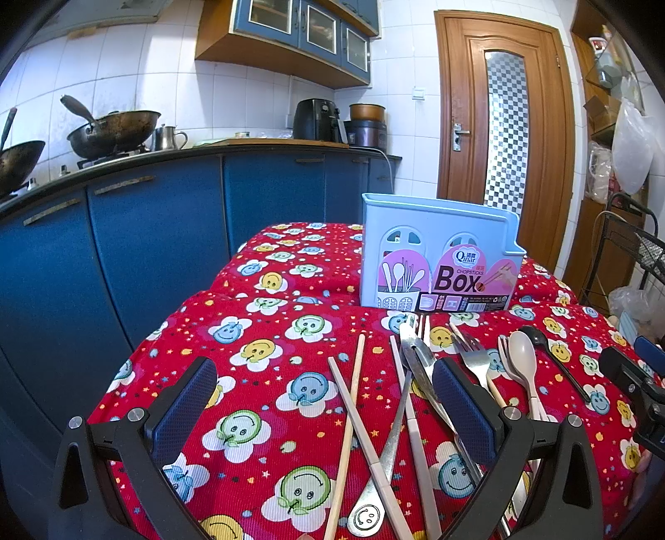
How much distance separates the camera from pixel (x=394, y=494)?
Around 3.8 in
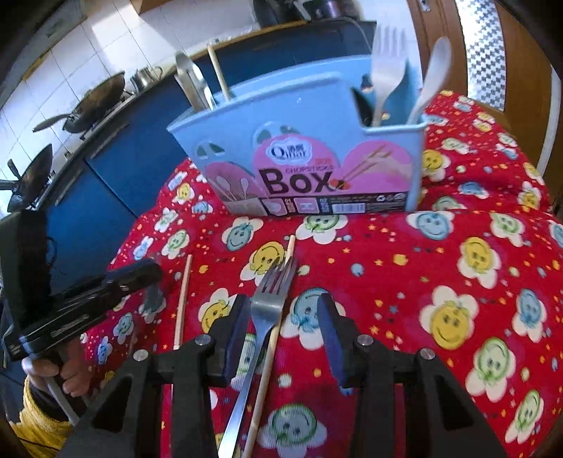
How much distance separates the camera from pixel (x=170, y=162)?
Around 23.9 in
